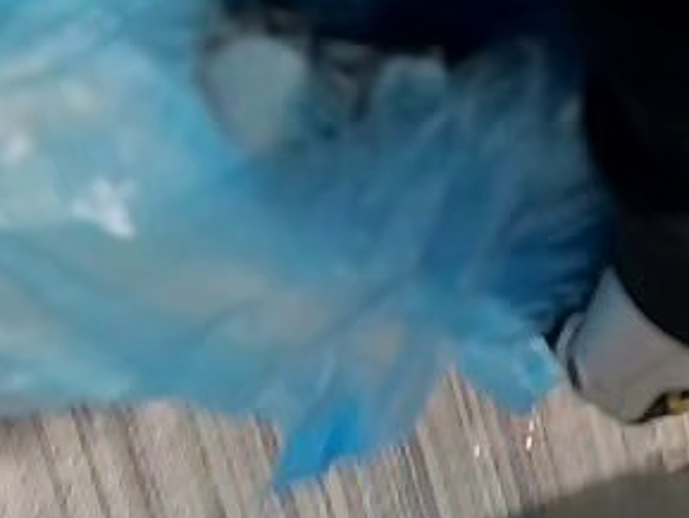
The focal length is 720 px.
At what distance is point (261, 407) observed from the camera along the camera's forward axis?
109mm

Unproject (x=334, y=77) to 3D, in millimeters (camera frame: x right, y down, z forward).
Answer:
(0, -21, 89)

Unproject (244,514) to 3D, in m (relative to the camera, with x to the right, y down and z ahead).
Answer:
(-0.082, 0.218, 0.645)

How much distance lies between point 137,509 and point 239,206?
1.901ft

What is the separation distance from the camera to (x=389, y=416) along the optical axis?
0.110m

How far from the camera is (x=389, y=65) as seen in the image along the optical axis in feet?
0.285

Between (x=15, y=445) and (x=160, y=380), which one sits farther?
(x=15, y=445)

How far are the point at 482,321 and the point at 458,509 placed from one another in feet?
2.214

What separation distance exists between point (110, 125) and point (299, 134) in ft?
0.070

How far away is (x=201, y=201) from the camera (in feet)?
0.310

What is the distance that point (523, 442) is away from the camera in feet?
2.498

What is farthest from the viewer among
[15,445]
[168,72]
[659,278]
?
[15,445]

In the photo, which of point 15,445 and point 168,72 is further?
point 15,445

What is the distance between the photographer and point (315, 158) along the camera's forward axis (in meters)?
0.091

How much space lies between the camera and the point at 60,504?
599 millimetres

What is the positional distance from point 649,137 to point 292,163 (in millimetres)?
47

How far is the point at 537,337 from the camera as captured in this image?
9.8 cm

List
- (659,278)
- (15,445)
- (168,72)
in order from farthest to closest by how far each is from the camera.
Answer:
(15,445) → (168,72) → (659,278)

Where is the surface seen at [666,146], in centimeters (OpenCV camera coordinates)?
(2.5, -0.9, 5.4)

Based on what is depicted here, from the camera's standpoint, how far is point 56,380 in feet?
0.342
